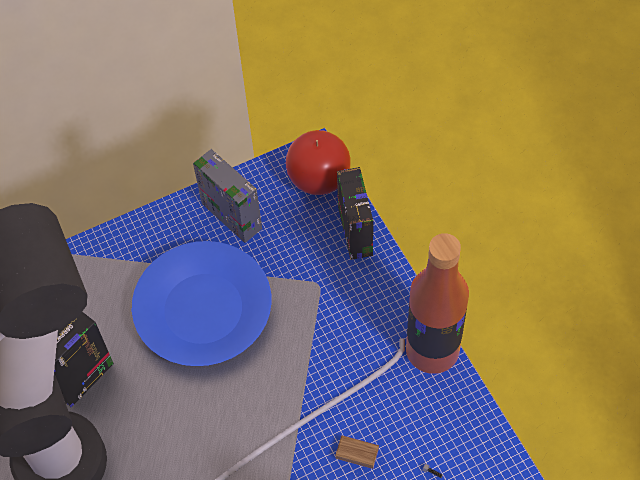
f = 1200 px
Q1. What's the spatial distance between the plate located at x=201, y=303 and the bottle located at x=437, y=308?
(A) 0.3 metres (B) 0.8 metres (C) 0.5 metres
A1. (A)

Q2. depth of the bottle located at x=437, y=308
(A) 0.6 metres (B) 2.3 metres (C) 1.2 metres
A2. (C)

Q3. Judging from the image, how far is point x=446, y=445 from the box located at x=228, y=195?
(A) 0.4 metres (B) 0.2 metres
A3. (A)

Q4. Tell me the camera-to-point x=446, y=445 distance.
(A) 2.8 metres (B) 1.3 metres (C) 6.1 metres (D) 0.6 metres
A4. (B)

